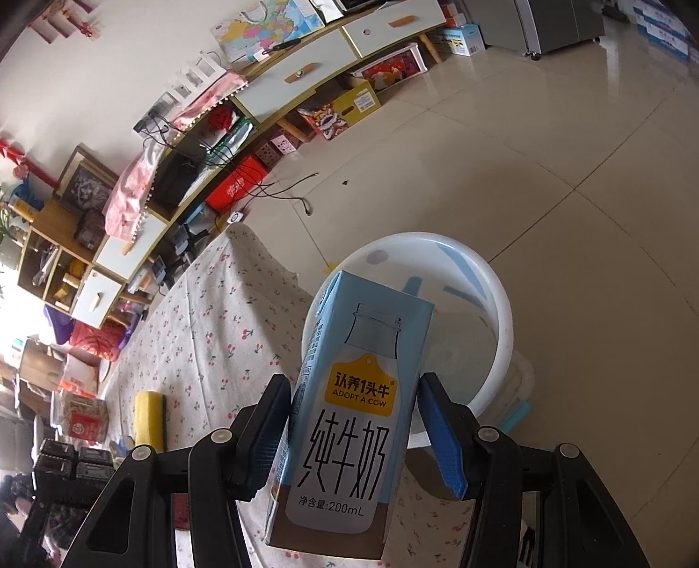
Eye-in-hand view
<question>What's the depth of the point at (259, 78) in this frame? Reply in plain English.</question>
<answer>Its depth is about 31.8 in.</answer>
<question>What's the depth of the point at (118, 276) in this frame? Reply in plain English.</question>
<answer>Its depth is about 40.2 in.</answer>
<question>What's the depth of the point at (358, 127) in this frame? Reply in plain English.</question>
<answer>Its depth is about 38.9 in.</answer>
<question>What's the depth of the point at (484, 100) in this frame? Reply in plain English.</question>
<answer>Its depth is about 30.0 in.</answer>
